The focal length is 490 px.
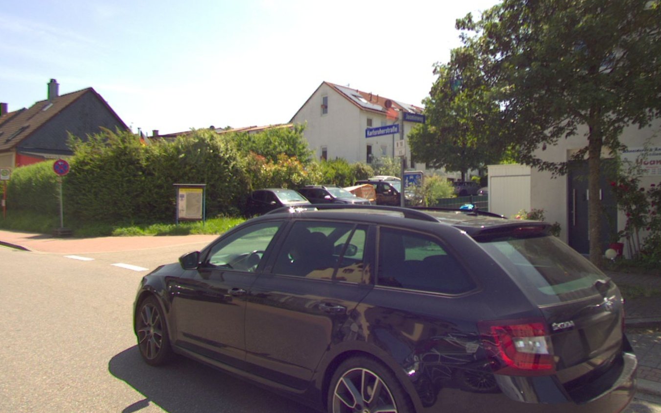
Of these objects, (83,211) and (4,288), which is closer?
(4,288)

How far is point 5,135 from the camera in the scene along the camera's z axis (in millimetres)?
39345

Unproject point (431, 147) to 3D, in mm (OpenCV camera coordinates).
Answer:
(9562, -5375, 45109)

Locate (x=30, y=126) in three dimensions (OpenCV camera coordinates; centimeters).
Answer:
(-2138, -559, 3682)

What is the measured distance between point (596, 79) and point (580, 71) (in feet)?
0.70

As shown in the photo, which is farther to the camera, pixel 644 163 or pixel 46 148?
pixel 46 148

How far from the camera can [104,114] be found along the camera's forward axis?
1506 inches

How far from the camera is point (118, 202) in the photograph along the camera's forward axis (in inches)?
793

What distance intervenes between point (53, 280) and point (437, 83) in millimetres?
7882

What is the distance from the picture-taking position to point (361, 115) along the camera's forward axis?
50.1 meters

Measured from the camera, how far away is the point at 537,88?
19.6 ft

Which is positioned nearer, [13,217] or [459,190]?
[13,217]

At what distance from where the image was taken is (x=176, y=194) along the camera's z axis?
1918 centimetres

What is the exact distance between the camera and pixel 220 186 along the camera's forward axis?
21826 millimetres

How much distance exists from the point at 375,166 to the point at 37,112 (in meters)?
29.9

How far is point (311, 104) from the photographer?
55121mm

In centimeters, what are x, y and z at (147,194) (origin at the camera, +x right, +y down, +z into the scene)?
(-729, -48, 2036)

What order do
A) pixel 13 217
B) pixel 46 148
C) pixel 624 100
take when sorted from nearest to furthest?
pixel 624 100, pixel 13 217, pixel 46 148

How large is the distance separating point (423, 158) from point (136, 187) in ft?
107

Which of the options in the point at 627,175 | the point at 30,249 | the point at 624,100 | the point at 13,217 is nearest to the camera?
the point at 624,100

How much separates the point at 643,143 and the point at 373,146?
42369 mm

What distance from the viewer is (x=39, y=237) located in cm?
2047

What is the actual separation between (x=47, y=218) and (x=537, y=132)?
21.8 metres
